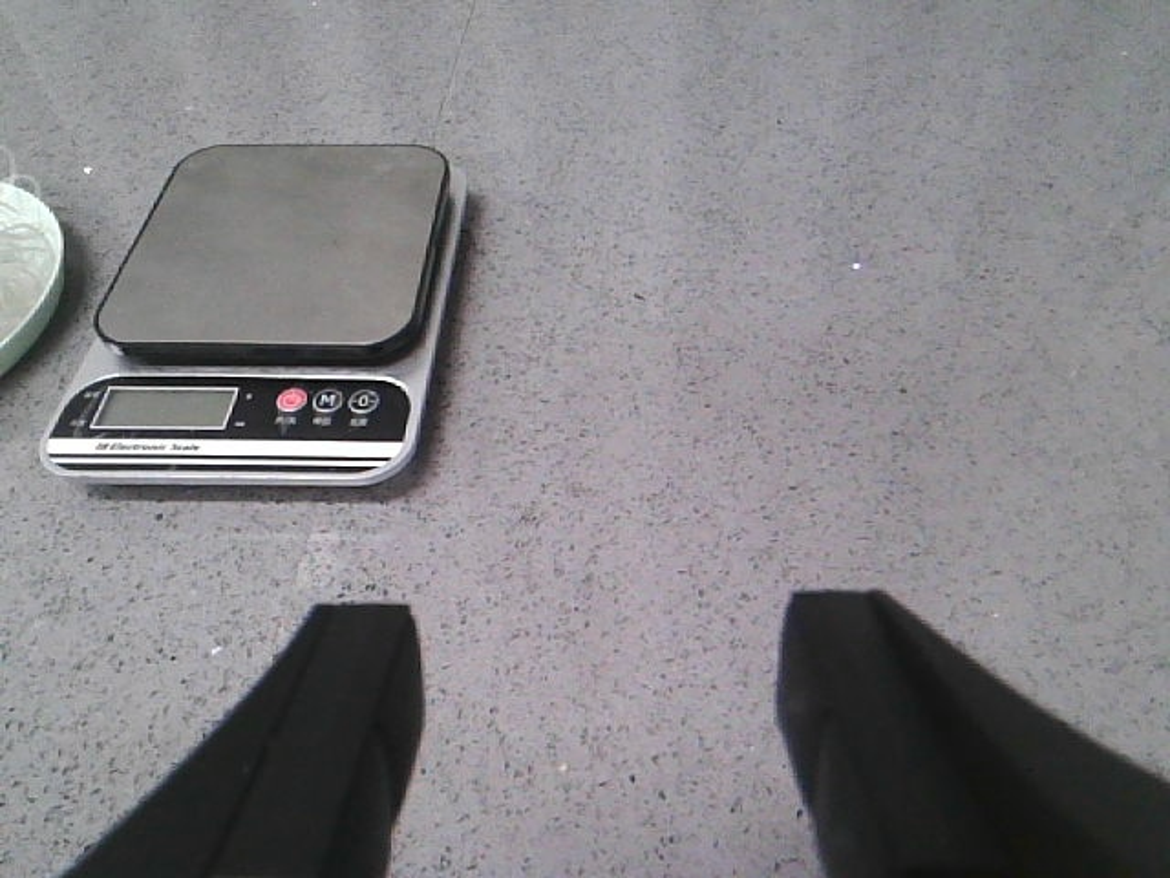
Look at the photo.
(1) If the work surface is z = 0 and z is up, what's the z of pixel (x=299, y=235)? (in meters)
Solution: 0.037 m.
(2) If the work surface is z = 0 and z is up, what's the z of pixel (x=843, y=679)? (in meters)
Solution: 0.202 m.
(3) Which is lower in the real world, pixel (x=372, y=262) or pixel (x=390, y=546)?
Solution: Pixel (x=390, y=546).
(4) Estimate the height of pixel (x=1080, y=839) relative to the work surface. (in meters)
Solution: 0.220 m.
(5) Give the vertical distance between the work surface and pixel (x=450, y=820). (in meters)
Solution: 0.000 m.
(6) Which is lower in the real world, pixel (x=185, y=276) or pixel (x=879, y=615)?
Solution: Pixel (x=185, y=276).
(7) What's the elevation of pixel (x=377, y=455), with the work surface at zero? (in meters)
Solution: 0.021 m.
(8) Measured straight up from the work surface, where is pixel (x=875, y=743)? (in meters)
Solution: 0.206 m.
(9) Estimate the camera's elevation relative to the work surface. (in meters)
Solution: 0.292 m.
